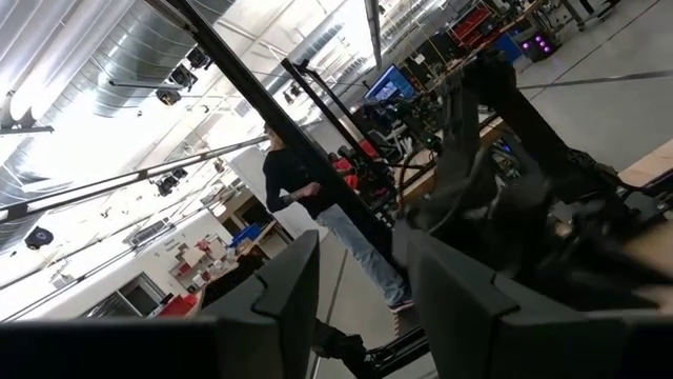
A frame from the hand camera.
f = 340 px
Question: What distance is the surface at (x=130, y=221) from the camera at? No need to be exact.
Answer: approximately 16 ft

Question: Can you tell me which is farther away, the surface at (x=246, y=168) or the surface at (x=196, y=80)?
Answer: the surface at (x=246, y=168)

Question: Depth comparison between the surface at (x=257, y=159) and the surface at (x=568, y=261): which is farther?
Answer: the surface at (x=257, y=159)

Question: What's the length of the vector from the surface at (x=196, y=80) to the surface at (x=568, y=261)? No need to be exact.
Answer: approximately 13 ft

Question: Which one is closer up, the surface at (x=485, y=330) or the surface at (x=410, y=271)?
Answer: the surface at (x=485, y=330)

